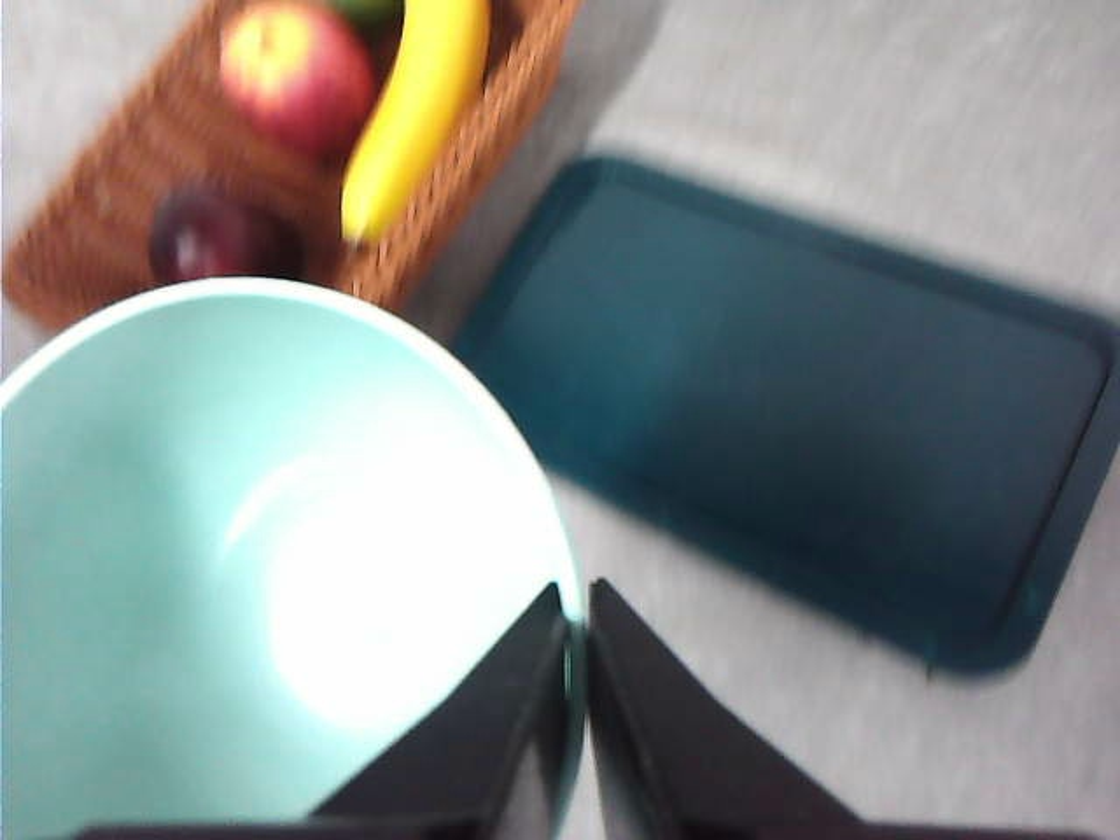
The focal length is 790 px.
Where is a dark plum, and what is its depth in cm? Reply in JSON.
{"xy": [216, 233], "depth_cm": 34.5}
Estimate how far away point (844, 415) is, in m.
0.323
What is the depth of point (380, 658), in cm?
16.8
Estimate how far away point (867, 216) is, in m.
0.352
